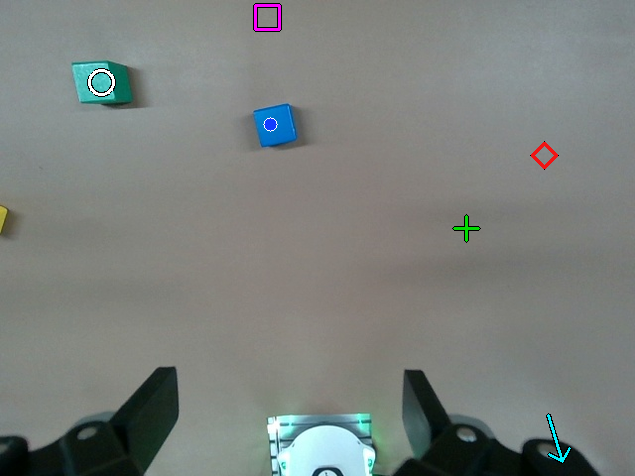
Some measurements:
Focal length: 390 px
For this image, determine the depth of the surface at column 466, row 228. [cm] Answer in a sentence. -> I'd estimate 61.7 centimetres.
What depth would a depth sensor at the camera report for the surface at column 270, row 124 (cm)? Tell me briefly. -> Maybe 52.1 centimetres.
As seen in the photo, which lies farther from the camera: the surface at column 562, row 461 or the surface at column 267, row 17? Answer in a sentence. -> It would be the surface at column 267, row 17.
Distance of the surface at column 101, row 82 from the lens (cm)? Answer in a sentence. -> That's 49.7 centimetres.
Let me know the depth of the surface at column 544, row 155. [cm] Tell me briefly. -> 58.4 centimetres or so.
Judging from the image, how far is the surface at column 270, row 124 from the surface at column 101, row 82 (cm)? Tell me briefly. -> About 22.7 centimetres apart.
